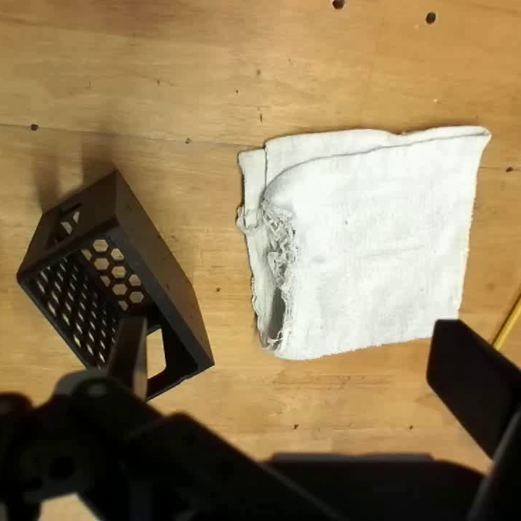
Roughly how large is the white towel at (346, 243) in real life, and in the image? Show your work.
True span ≈ 21.7 cm
Edge pixels: (247, 246), (468, 240)
Apparent span = √((468 − 247)² + (246 − 240)²) = 221 px
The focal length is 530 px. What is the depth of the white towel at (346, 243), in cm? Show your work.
Distance from the camera = focal length × true span / apparent span = 530 × 21.7 / 221 = 52.0 cm
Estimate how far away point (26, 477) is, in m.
0.108
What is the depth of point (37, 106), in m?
0.429
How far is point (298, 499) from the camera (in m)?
0.074
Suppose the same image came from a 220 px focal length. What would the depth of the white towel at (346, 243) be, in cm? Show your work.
Distance from the camera = focal length × true span / apparent span = 220 × 21.7 / 221 = 21.6 cm
